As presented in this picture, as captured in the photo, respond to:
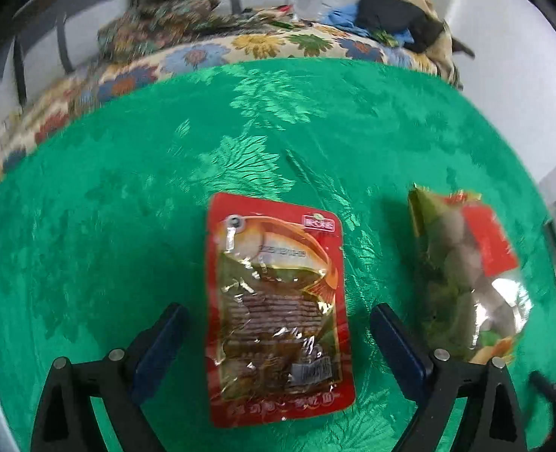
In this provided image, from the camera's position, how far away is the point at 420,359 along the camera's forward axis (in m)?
0.06

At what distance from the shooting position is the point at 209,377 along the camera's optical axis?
86 mm

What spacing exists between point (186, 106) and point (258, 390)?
0.772 ft

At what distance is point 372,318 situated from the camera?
0.345ft

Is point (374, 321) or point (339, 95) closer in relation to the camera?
point (374, 321)

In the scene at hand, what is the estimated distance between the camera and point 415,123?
0.21 meters

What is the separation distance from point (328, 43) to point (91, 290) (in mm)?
748

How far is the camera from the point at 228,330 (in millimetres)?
96

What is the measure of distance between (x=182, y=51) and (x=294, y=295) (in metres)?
0.63

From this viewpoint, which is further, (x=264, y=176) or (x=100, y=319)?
(x=264, y=176)

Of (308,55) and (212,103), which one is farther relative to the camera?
(308,55)

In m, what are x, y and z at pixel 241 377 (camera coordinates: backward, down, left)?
(-0.089, 0.069, 0.017)

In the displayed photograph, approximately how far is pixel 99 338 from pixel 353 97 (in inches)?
12.14

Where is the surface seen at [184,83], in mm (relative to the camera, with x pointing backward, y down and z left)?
(-218, -168, 107)

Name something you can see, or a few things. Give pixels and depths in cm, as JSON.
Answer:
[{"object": "red pouch", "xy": [276, 306], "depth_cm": 10.6}, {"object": "table", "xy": [105, 215], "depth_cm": 13.4}]

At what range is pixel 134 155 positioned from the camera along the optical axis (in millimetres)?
161

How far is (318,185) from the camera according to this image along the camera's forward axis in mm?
155

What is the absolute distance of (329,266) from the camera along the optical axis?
4.85 inches
